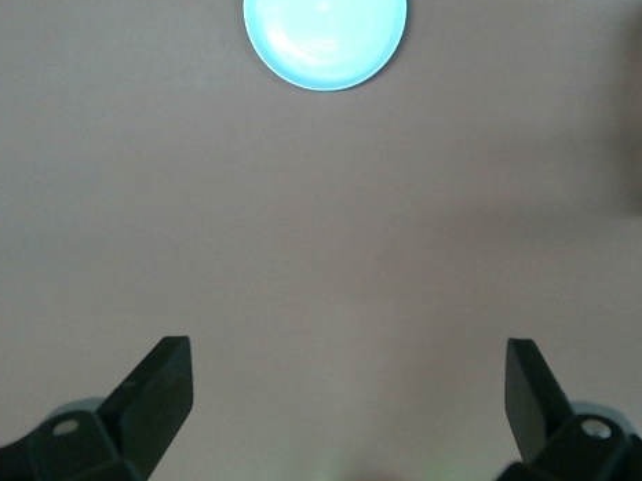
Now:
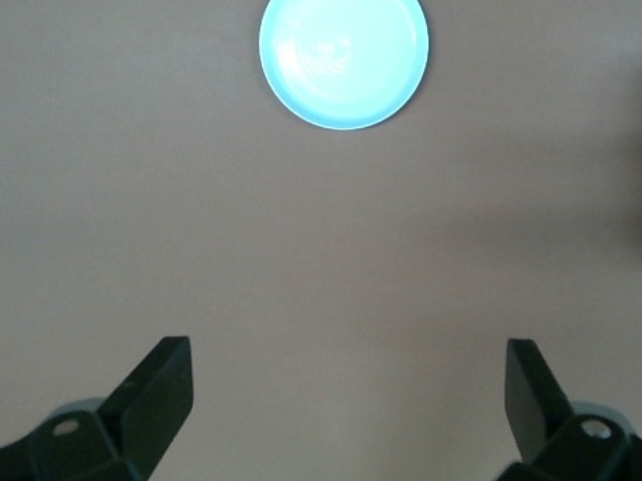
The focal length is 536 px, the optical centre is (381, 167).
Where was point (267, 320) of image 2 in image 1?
[264, 279]
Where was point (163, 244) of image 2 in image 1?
[161, 210]
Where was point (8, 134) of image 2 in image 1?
[8, 109]
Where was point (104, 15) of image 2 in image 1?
out of view
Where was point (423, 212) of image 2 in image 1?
[409, 169]
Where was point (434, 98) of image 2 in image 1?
[415, 57]
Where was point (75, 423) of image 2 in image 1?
on the gripper
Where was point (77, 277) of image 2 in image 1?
[81, 245]
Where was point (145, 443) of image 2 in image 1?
on the gripper
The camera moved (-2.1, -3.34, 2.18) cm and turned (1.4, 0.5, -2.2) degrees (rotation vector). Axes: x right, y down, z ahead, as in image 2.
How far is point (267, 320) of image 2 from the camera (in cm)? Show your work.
Same point in image 1: (264, 279)
Lens distortion: small
Without the rotation = (264, 279) rotated by (-1.4, -0.5, 2.2) degrees = (254, 288)
Shift in y = 288 - 320 = -32 px
Pixels from centre = 288 - 167 = 121 px
Depth = (focal length * move down - pixels from centre * move ahead) / shift = (536 * (-3.34) - 121 * 2.18) / (-32) = (-1790.24 - 263.78) / (-32) = -2054.02 / (-32) = 64.2 cm
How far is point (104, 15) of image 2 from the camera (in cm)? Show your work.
Same point in image 1: out of view, so can't triangulate
Estimated depth ≈ 60.2 cm
